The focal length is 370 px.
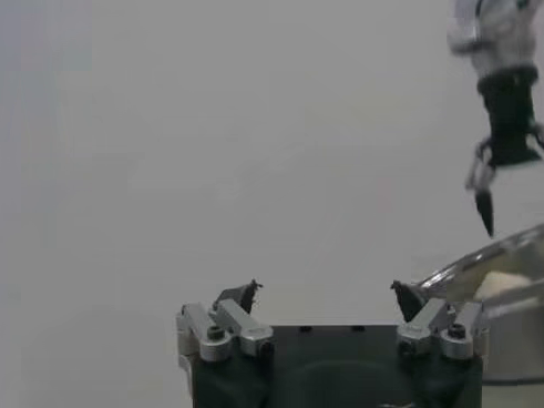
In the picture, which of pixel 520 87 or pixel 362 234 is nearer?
pixel 520 87

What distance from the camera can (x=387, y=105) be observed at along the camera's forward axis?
2.319 feet

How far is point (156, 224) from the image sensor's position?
2.219 feet

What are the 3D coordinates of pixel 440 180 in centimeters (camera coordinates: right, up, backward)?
(32.8, 4.6, -68.1)

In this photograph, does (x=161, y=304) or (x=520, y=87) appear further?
(x=161, y=304)

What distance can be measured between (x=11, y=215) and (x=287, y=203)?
48.3cm

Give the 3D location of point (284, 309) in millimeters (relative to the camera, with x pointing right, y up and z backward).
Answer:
(23, -189, -651)

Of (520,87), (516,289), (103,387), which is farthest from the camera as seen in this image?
(103,387)

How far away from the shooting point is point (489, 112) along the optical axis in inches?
16.36

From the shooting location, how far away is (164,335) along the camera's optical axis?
648mm

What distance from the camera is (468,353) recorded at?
0.14 metres

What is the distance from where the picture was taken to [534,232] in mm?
458

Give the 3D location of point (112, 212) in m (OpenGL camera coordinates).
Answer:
(-0.283, -0.015, -0.679)

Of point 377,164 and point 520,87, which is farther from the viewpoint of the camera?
point 377,164

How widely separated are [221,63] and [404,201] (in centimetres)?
44.4

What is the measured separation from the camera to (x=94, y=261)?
667 millimetres

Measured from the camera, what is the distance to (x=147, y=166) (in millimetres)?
691

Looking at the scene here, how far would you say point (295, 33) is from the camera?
2.396 feet

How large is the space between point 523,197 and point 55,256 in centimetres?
87.7

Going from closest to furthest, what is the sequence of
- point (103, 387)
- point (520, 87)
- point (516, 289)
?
point (516, 289) → point (520, 87) → point (103, 387)

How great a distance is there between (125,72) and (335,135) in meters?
0.41

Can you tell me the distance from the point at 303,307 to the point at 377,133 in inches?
14.14

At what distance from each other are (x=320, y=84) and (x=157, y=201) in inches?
15.00
